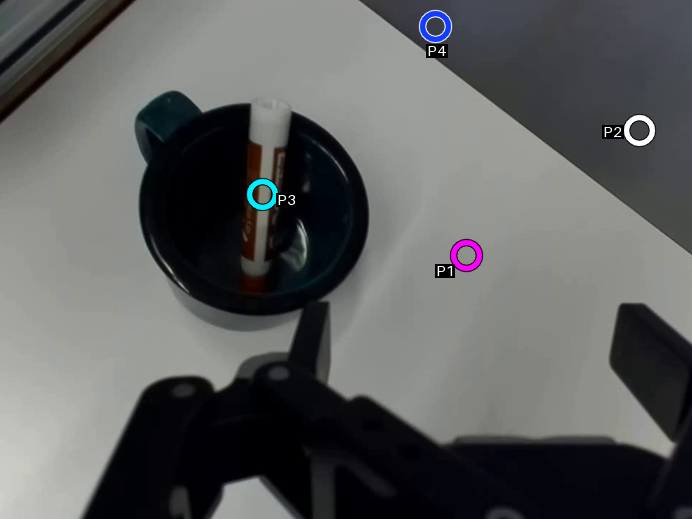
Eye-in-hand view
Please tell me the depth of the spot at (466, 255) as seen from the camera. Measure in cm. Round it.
37cm
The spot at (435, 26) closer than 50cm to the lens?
no
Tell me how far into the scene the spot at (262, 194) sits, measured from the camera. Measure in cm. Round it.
26cm
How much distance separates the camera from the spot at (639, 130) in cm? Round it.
107cm
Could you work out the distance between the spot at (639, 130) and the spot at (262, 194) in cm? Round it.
107cm
